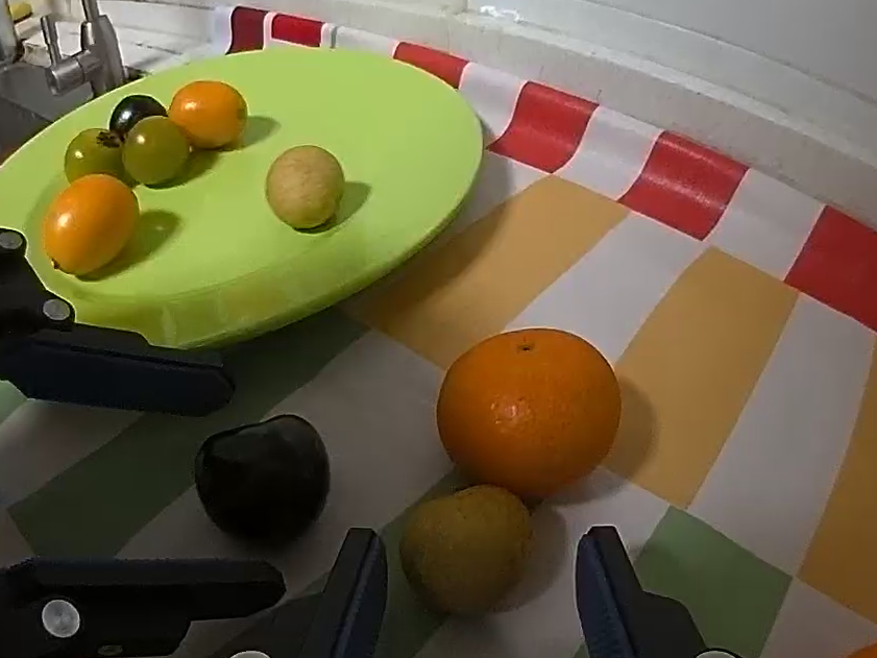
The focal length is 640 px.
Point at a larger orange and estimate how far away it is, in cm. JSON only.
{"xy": [526, 405], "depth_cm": 13.3}
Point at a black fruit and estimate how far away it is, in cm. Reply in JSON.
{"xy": [265, 476], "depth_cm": 12.7}
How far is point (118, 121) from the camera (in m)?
0.237
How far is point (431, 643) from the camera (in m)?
0.127
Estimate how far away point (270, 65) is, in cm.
28.5
